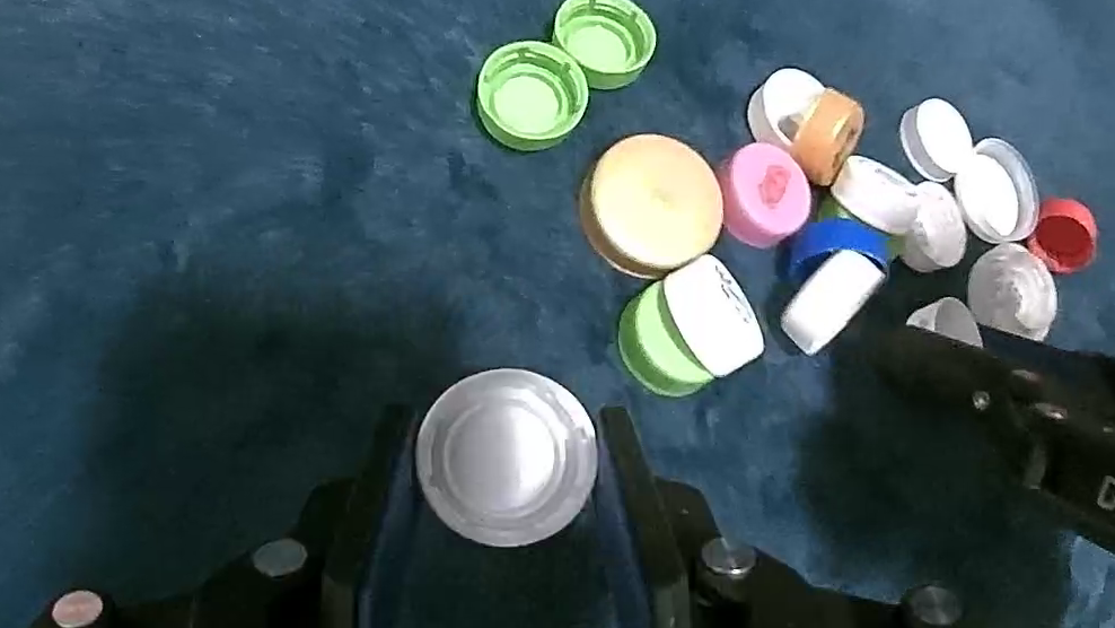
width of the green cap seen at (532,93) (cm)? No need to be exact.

about 3 cm

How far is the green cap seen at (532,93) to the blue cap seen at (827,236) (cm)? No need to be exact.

about 9 cm

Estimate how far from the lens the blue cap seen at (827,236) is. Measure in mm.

about 181 mm

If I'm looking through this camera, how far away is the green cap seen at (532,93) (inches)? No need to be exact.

about 7 in

